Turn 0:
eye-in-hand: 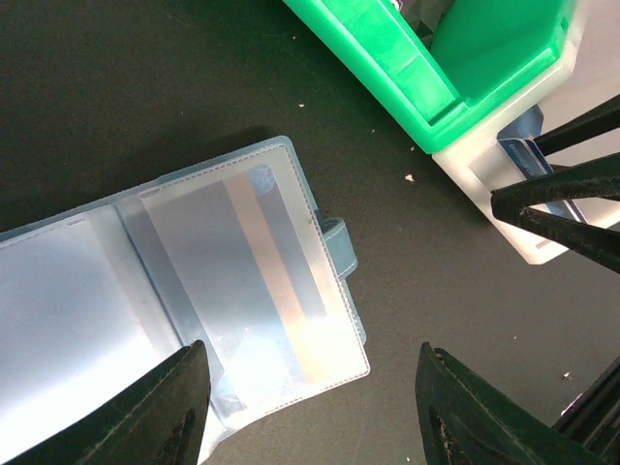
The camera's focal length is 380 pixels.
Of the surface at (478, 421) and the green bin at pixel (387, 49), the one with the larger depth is the green bin at pixel (387, 49).
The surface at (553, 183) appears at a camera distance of 16.9 centimetres.
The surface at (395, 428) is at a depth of 21.1 centimetres.
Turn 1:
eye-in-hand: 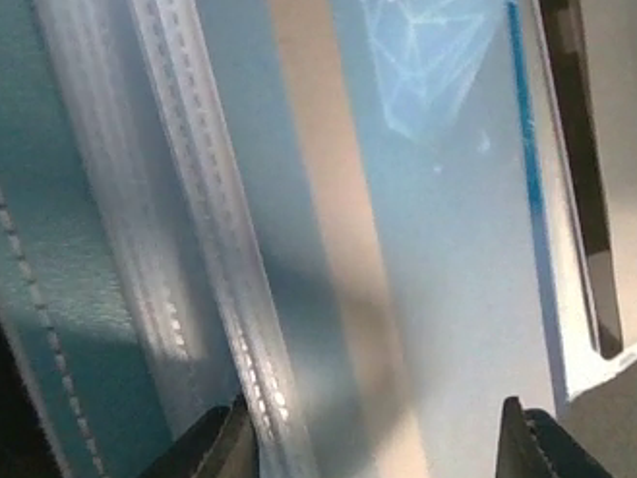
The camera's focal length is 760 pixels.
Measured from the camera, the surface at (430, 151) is 10.1 centimetres away.
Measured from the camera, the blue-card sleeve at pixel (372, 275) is 9.9 centimetres away.
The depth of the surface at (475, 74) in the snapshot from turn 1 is 10.4 centimetres.
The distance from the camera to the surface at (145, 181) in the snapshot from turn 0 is 14.1 centimetres.
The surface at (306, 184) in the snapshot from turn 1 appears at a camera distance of 9.0 centimetres.
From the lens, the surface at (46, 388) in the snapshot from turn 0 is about 11.1 centimetres away.
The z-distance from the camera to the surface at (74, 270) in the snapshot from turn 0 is 11.6 centimetres.
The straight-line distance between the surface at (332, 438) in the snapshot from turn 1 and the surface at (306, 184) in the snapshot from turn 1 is 3.3 centimetres.
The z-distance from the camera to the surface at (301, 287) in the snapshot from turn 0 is 13.9 centimetres.
